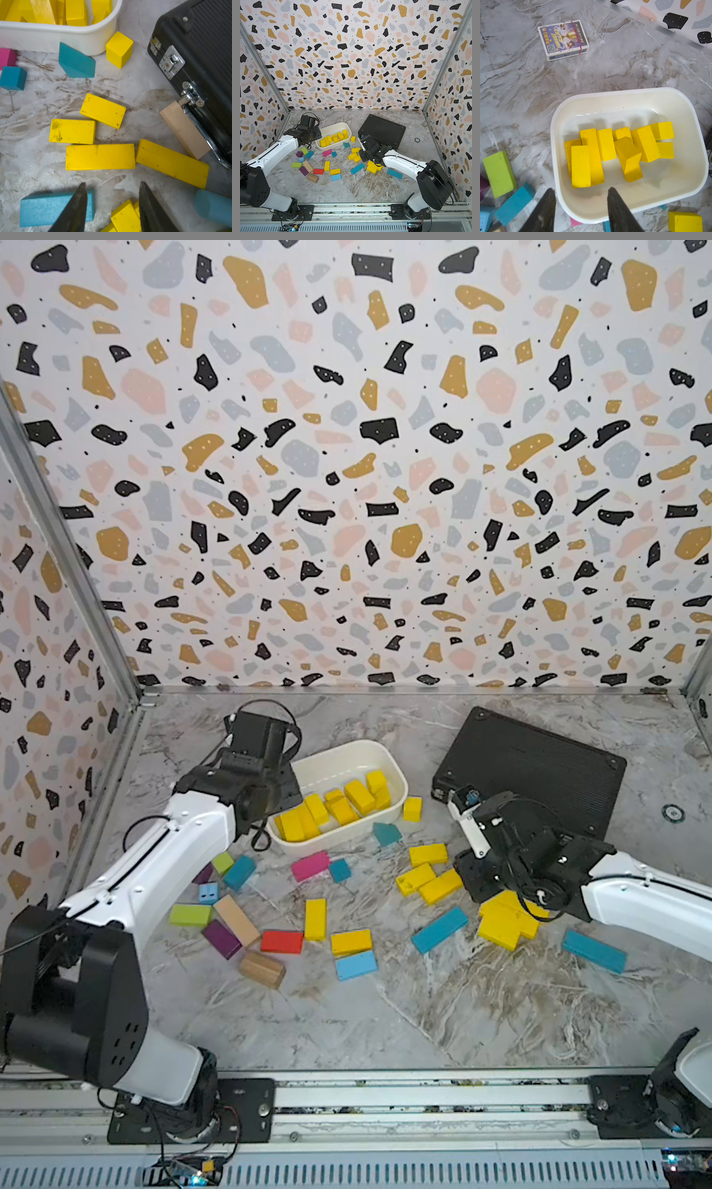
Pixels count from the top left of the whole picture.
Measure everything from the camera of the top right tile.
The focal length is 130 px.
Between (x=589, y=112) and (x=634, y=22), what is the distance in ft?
0.778

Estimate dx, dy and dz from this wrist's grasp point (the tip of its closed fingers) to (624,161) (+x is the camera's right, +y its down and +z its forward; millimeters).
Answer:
(55, 16, 122)

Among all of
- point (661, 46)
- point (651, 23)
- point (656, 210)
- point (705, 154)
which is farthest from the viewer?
point (651, 23)

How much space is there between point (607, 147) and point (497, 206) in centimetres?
19.4

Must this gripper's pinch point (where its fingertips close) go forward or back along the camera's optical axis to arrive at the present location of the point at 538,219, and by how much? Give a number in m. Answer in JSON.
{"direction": "back", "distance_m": 0.031}

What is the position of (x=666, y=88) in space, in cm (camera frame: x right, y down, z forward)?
(11.4, -4.1, 22.9)

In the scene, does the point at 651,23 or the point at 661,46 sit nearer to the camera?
the point at 661,46

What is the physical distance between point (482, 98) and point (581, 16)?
0.252 meters

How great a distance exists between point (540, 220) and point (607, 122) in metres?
0.203

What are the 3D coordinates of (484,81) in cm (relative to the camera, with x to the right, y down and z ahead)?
(-19.6, -5.7, 21.1)

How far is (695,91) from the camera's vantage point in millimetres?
338

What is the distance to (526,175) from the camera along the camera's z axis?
0.203 meters

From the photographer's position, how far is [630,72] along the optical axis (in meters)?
0.295

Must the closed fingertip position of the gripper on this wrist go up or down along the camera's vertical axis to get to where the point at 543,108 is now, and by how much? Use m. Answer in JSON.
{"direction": "up", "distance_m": 0.067}

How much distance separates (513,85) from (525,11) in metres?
0.148

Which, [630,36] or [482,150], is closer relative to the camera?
[482,150]

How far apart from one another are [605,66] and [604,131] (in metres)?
0.134

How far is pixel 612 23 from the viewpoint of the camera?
0.308m

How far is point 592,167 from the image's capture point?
0.707ft

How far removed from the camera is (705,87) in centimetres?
34.8

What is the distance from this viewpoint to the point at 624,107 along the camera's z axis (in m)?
0.266

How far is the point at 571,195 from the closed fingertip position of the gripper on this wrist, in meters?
0.128

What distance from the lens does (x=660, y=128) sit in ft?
0.823

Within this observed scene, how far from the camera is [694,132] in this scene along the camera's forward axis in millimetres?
233

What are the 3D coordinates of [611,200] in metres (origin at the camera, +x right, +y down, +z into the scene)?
(0.009, 0.049, 0.080)

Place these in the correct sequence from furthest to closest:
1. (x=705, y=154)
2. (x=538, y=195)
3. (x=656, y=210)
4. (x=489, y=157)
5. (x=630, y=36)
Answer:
1. (x=630, y=36)
2. (x=656, y=210)
3. (x=705, y=154)
4. (x=538, y=195)
5. (x=489, y=157)

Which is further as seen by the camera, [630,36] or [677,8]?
[677,8]
